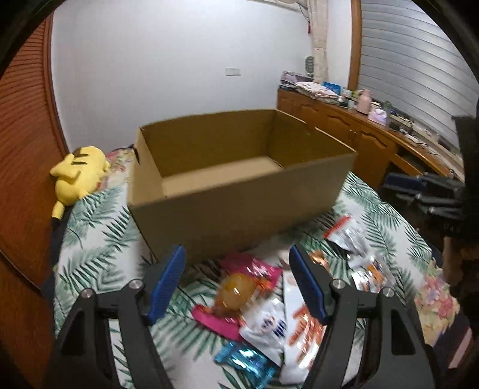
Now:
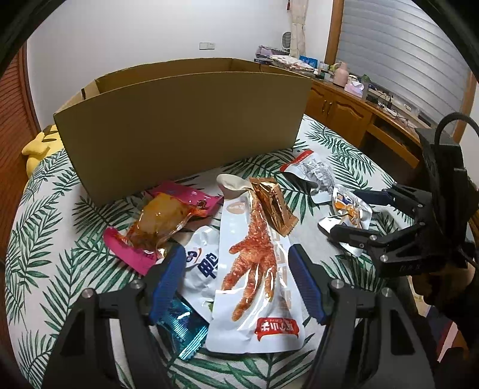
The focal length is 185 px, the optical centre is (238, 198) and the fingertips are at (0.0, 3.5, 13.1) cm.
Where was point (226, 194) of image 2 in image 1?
[284, 266]
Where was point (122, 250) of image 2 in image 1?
[207, 319]
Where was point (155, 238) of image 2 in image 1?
[239, 313]
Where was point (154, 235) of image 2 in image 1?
[238, 311]
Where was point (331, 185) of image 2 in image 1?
[364, 250]
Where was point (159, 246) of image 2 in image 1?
[240, 316]
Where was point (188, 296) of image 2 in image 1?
[263, 349]
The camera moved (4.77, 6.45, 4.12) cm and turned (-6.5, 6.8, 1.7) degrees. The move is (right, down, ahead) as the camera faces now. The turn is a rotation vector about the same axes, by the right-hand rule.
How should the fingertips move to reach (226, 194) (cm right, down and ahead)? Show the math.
Same point in image 1: (284, 266)
Lens distortion: too large to triangulate
Depth ≈ 18.8 cm
Right of the camera = (x - centre x) * depth / focal length = (226 - 238) * 18.8 / 185 = -1.2 cm
Down from the camera = (y - centre y) * depth / focal length = (194 - 198) * 18.8 / 185 = -0.4 cm
From the fingertips = (right, down, depth) - fingertips = (-1.2, -0.4, 18.8) - (0.0, 3.5, 13.1) = (-1.2, -3.9, 5.7) cm
Would closing now pinch that exact spot? no
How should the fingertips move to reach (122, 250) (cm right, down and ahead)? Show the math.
Same point in image 1: (207, 319)
Lens distortion: too large to triangulate
Depth ≈ 13.0 cm
Right of the camera ≈ -9.9 cm
Down from the camera ≈ 4.4 cm
From the fingertips = (right, down, depth) - fingertips = (-9.9, 4.4, 13.0) - (0.0, 3.5, 13.1) = (-9.9, 0.9, -0.1) cm
Would closing now pinch that exact spot? no
